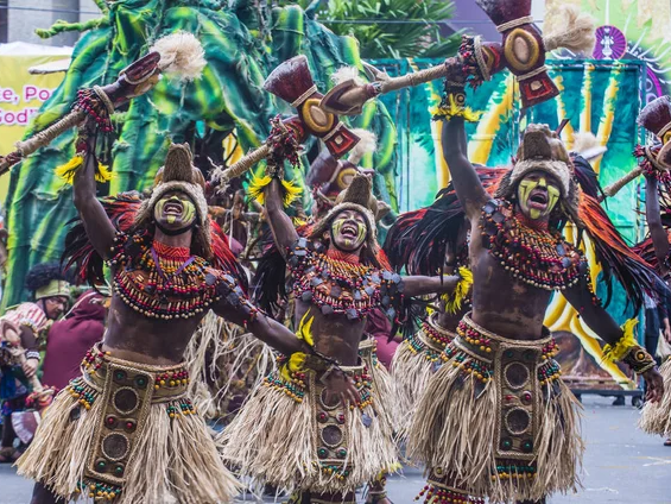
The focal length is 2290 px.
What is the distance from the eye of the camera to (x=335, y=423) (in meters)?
11.9

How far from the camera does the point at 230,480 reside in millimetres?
10413

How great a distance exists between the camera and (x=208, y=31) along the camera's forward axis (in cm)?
2176

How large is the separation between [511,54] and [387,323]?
21.7 feet

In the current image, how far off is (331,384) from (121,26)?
1169 cm

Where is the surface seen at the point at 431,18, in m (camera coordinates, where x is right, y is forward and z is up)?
(1.71, 40.57, 4.14)

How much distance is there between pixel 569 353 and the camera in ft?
89.4

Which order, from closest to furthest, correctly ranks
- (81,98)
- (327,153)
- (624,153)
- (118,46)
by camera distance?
(81,98)
(327,153)
(118,46)
(624,153)

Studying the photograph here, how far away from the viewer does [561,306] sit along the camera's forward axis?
27133 millimetres

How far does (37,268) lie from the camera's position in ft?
63.4

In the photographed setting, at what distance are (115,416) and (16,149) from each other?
1276 mm

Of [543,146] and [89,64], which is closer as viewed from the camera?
[543,146]

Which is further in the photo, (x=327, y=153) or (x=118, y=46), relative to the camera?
(x=118, y=46)

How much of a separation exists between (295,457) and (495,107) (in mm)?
16415

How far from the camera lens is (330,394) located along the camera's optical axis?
11930 millimetres

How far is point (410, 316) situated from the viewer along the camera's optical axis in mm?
14056

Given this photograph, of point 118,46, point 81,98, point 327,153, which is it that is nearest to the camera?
point 81,98

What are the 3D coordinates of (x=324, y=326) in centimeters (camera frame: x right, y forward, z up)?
(-6, 1210, -39)

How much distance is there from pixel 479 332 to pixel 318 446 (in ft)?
3.97

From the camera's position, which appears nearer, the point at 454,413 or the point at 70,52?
the point at 454,413

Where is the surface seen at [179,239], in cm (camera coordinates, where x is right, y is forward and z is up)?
(-71, 1050, 6)

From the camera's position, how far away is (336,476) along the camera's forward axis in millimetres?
11656

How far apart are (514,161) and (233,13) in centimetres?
1092
